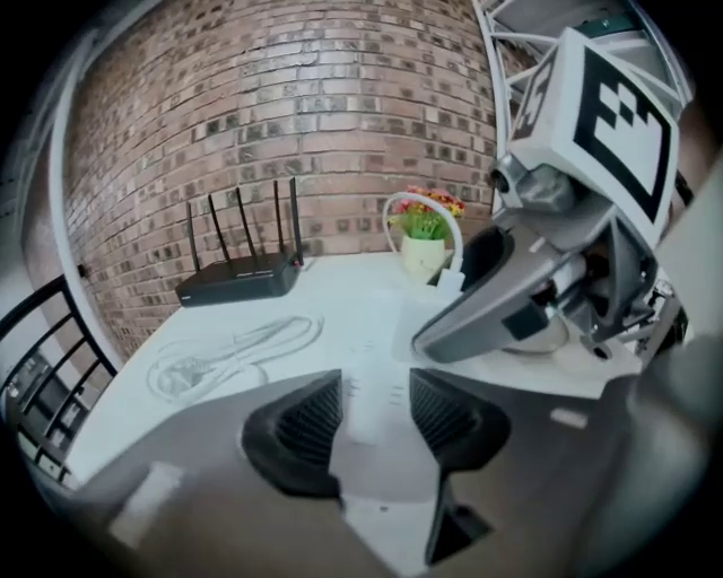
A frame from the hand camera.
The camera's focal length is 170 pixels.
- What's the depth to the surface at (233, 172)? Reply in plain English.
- It's about 35.1 cm away.
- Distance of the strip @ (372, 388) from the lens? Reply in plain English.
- Depth: 13.5 cm.
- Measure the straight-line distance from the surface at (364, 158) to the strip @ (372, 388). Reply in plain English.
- roughly 51.9 cm
